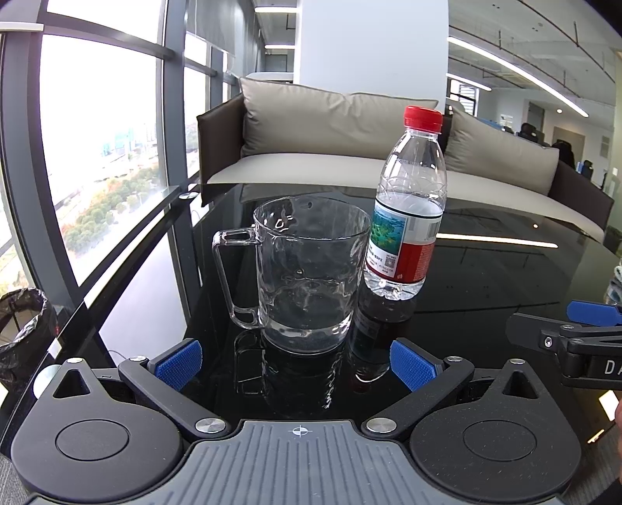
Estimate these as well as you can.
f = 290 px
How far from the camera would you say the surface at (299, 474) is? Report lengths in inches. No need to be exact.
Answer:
Around 2 inches
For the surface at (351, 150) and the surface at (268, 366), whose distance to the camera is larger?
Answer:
The surface at (351, 150)
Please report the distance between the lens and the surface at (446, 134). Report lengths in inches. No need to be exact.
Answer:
Around 56 inches
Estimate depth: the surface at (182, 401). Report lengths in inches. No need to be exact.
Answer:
Around 3 inches
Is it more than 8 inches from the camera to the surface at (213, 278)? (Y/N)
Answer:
Y
